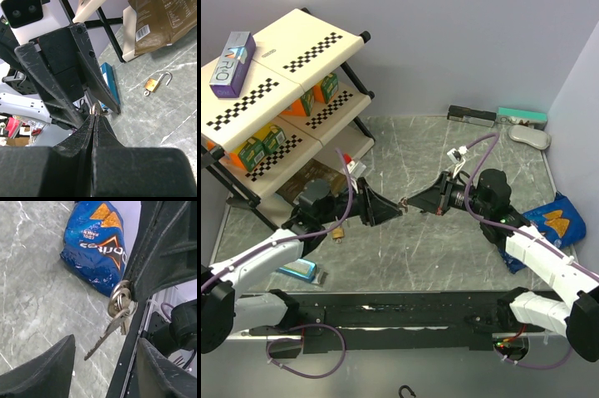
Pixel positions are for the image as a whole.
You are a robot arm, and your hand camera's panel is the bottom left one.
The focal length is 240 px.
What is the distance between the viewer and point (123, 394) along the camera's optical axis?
1.414ft

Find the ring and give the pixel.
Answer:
[121, 297]

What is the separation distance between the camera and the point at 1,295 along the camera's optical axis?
0.396m

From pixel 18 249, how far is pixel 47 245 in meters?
0.075

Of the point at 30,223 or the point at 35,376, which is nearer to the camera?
the point at 35,376

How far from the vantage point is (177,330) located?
46.8 cm

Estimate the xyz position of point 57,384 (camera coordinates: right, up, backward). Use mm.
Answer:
(-18, -38, -106)

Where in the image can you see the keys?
(107, 332)

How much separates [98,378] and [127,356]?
98 mm

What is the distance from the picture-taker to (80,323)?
1.516 ft

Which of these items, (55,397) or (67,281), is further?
(67,281)

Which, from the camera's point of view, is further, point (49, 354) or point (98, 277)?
point (98, 277)

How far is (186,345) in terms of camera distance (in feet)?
1.514

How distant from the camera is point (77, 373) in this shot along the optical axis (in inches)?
15.69

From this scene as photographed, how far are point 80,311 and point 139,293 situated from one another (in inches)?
13.37

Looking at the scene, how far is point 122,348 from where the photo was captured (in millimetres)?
494

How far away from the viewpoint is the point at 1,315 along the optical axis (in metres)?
0.377

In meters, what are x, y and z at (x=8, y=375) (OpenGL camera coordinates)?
(-0.033, -0.028, -0.088)

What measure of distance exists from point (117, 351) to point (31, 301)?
0.193m
